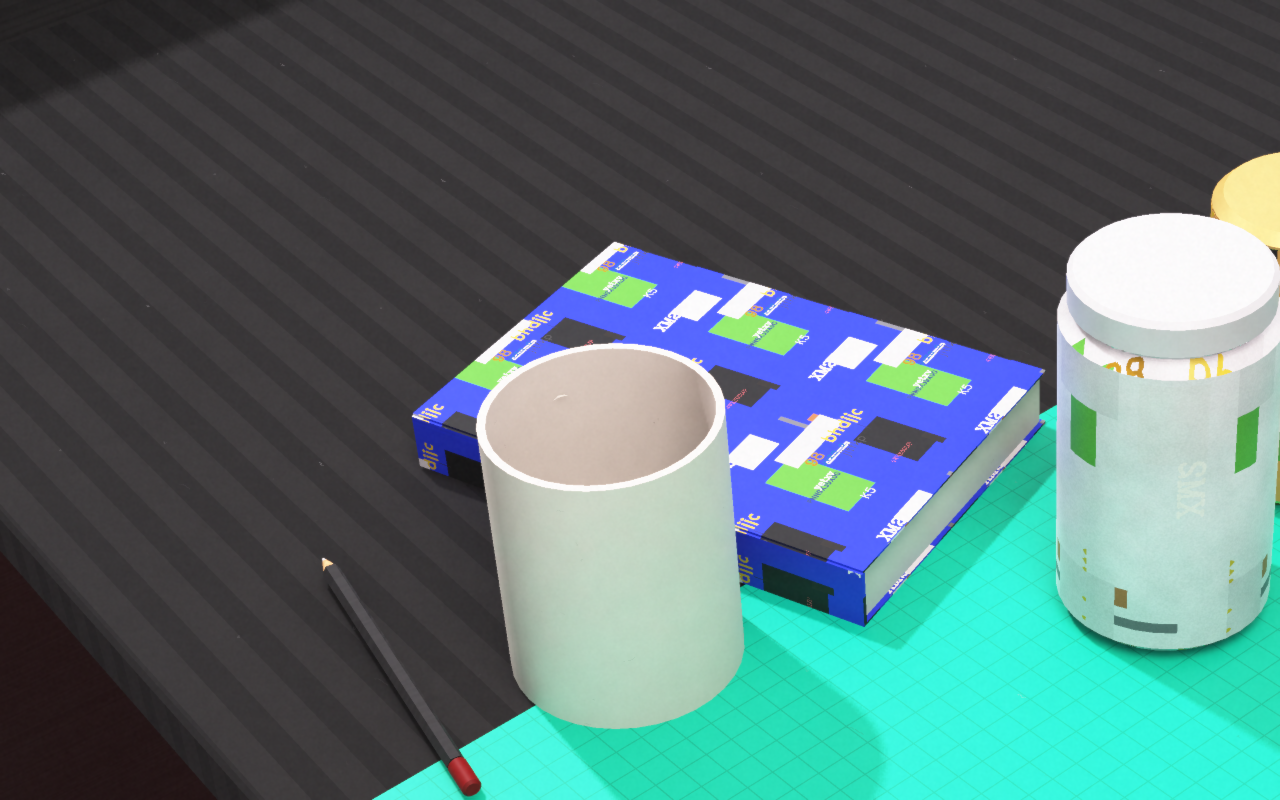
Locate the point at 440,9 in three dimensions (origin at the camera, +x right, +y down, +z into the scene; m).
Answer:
(-0.105, -0.206, 1.431)

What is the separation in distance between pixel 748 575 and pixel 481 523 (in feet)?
0.38

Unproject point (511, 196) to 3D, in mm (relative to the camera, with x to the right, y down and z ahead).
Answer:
(-60, -95, 1271)

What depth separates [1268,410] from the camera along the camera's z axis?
3.024 feet

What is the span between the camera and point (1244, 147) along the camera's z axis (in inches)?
49.23

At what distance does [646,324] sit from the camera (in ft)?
3.69

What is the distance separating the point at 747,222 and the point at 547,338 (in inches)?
5.97

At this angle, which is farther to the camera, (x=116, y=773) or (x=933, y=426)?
(x=116, y=773)

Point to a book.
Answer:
(804,419)

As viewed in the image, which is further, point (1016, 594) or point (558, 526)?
point (1016, 594)

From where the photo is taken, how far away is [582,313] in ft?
3.73

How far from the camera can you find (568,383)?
3.203 feet

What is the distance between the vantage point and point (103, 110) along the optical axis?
4.503 ft

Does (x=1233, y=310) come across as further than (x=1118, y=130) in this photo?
No

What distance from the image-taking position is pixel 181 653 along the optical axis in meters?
1.02

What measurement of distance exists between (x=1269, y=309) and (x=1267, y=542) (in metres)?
0.10

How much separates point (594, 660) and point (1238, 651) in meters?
0.23

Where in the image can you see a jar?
[1167, 430]

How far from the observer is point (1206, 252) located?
0.92 meters
